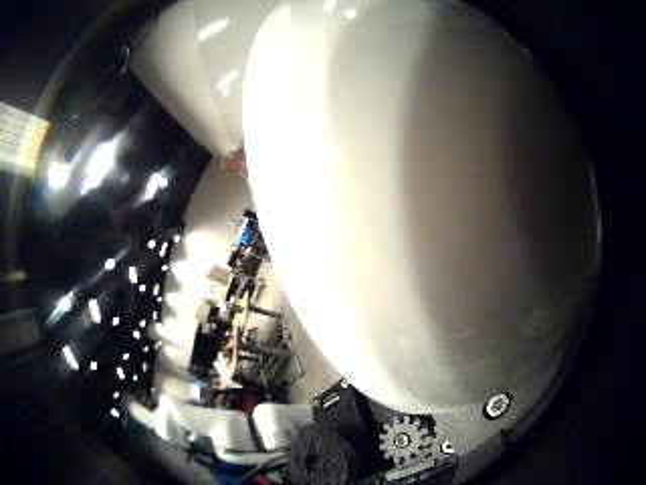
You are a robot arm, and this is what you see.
Camera-to-pixel (255,340) range?
A) 267cm
B) 844cm
C) 475cm
A
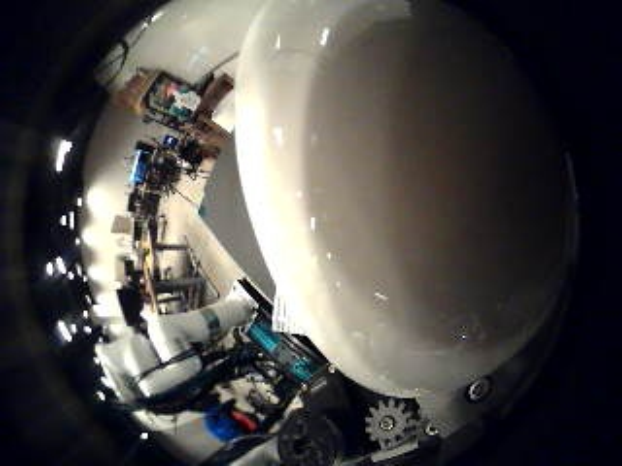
Camera-to-pixel (214,268) range?
A) 301cm
B) 1076cm
C) 159cm
D) 569cm
C
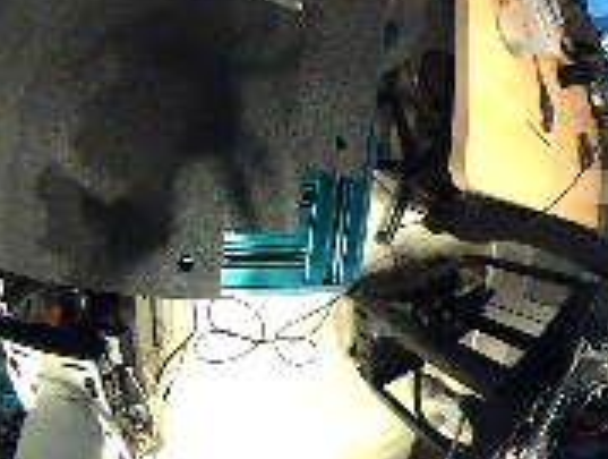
Camera-to-pixel (501,120) range?
A) 27cm
B) 6cm
C) 13cm
D) 3cm
A
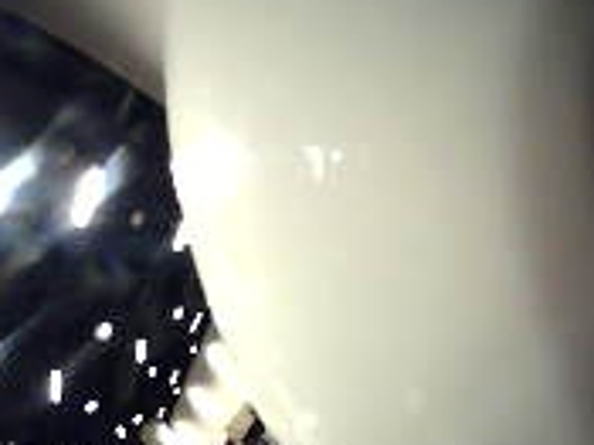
Camera-to-pixel (188,392) range?
A) 233cm
B) 499cm
B
